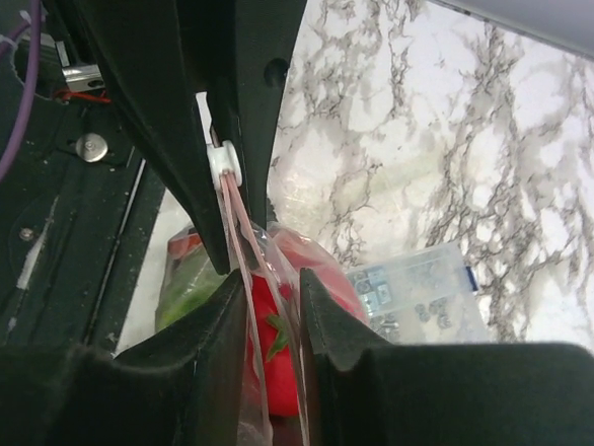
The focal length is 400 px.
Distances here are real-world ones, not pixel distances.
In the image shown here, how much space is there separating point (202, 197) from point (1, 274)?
1.075 feet

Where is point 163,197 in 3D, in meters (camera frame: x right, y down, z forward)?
(-0.135, -0.026, 0.399)

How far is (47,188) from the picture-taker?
375 mm

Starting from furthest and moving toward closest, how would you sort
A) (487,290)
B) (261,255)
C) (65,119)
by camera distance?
(487,290)
(65,119)
(261,255)

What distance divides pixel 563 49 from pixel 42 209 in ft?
2.24

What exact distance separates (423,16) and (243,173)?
493mm

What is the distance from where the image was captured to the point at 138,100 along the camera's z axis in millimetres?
105

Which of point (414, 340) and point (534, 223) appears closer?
point (414, 340)

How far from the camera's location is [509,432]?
3.0 cm

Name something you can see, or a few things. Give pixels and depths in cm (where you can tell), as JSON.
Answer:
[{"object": "red tomato", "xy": [266, 347]}, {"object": "pinkish-red zipper", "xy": [236, 214], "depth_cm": 13.7}, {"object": "clear compartment box", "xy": [420, 293]}]

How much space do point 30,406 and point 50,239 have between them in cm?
39.6

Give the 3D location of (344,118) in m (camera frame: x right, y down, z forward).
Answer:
(0.054, -0.121, 0.461)

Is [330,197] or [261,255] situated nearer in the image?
[261,255]

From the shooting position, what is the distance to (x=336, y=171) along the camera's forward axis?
0.44 meters

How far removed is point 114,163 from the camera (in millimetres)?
391

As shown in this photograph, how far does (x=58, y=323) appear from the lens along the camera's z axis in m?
0.36

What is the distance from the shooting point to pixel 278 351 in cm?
17.4

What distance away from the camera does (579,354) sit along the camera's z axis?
0.112 ft
